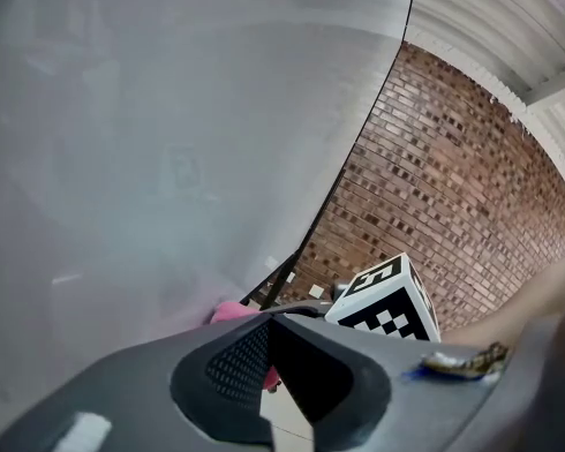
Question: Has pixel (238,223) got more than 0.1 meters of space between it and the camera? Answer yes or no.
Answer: yes

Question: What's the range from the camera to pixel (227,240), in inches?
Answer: The camera is 8.4 inches from pixel (227,240).

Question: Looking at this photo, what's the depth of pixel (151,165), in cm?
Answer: That's 9.2 centimeters.

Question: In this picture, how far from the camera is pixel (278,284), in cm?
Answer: The camera is 65.6 centimeters from pixel (278,284).

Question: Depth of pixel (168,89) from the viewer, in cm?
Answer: Roughly 7.4 centimeters from the viewpoint.

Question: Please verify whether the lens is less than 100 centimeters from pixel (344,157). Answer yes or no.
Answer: yes

